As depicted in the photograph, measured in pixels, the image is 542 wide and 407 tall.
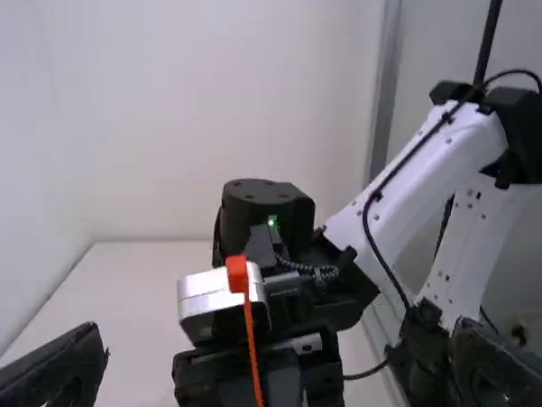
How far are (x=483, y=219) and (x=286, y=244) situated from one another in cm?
23.9

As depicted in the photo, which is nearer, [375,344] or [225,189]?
[225,189]

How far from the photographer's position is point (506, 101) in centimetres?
29.7

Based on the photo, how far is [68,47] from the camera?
0.817 m

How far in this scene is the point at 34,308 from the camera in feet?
2.445

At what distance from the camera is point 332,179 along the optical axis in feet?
3.205

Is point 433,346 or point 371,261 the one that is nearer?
point 371,261

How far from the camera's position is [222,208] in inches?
10.57

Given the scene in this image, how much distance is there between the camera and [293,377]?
18.6cm

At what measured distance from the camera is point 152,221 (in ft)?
3.287

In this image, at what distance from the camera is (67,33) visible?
0.806 meters

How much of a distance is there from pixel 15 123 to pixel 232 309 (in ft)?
2.527

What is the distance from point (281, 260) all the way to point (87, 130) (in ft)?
2.844

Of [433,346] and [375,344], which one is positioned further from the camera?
[375,344]

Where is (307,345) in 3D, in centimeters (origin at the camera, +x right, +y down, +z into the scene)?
(2.2, 8.7, 21.3)

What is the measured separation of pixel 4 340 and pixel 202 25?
30.20 inches

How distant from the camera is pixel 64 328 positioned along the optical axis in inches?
27.25

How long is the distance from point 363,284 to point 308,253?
2.35 inches

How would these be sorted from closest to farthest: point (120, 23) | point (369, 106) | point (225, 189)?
point (225, 189)
point (120, 23)
point (369, 106)

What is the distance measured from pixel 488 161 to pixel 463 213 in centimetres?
8.6

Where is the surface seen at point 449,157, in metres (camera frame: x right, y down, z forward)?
(0.157, -0.040, 0.307)

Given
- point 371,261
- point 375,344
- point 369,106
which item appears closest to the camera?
point 371,261

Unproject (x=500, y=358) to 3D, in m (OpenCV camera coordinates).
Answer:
(0.048, 0.033, 0.072)
